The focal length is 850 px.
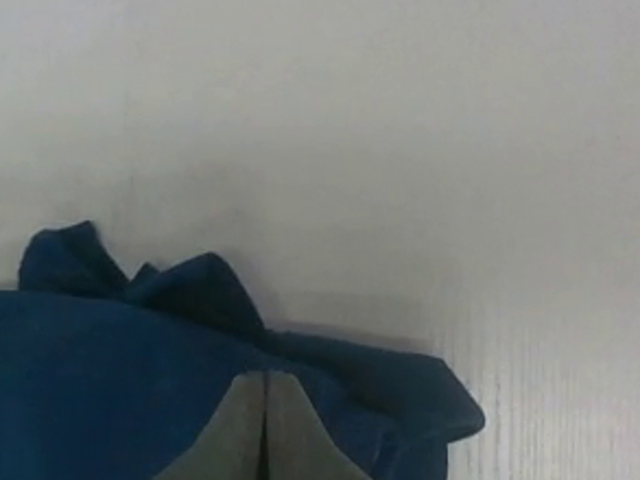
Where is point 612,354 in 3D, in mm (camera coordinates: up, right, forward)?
(-44, 111, 327)

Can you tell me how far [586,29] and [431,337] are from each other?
0.439 feet

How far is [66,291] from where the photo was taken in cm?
33.2

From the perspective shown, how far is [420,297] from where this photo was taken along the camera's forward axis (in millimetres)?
335

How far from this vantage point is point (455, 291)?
334 mm

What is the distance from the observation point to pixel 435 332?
33.2 centimetres

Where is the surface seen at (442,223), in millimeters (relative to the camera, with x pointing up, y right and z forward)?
(6, 47, 338)

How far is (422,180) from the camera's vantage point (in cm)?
34.0

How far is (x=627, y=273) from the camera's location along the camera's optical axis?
13.03 inches

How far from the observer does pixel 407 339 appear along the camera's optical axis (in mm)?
333

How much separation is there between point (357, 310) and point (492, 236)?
0.196 ft

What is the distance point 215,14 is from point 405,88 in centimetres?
8.4

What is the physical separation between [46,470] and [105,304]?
6.3 cm

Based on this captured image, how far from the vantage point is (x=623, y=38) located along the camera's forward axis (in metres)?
0.342

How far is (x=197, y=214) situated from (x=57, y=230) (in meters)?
0.059

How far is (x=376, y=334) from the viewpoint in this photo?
33.4 cm

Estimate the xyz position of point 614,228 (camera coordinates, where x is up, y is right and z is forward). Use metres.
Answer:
(0.004, 0.112, 0.333)

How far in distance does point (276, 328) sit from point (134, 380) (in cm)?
6.7
